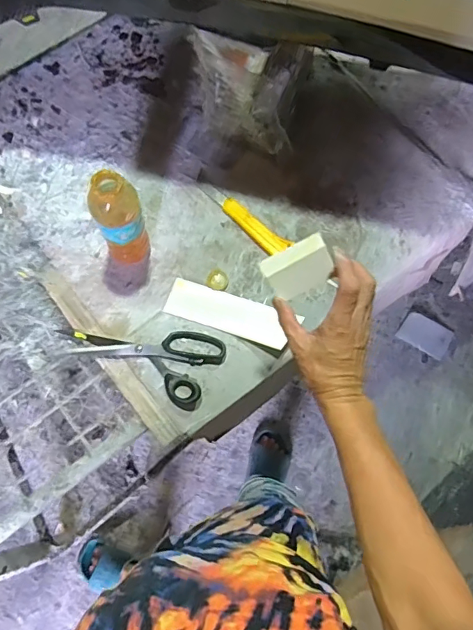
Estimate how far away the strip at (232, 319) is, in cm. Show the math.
Edge pixels: (166, 300), (286, 340)
Physical size across the line of sight ~ 19.0 cm
Size in pixels = sqrt((286 - 166)**2 + (340 - 300)**2) = 126 px
Focal length ~ 470 px
Distance from the camera = focal length * physical size / size in pixels = 470 * 19.0 / 126 = 70.9 cm
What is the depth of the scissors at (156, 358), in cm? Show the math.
Edge pixels: (56, 330), (200, 401)
Physical size across the line of sight ~ 23.2 cm
Size in pixels = sqrt((200 - 56)**2 + (401 - 330)**2) = 161 px
Distance from the camera = focal length * physical size / size in pixels = 470 * 23.2 / 161 = 67.7 cm
